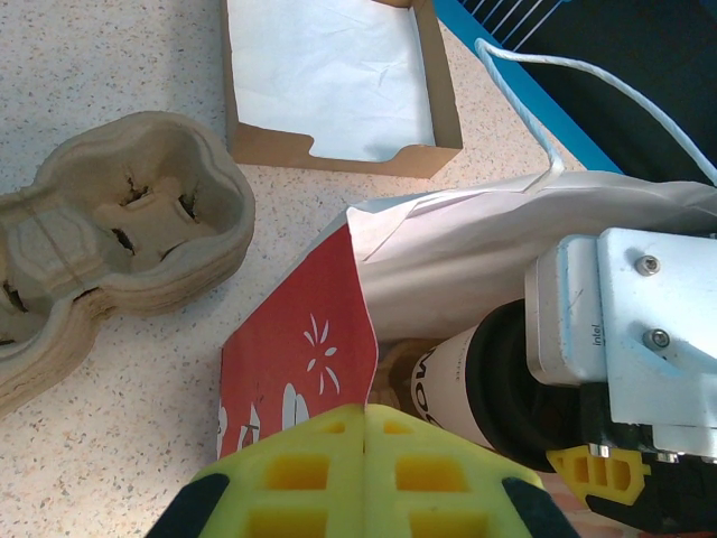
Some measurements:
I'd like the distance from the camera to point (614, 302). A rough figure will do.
It's about 11 centimeters away.
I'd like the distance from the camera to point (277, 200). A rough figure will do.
It's about 38 centimeters away.
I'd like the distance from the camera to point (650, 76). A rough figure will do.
It's about 51 centimeters away.
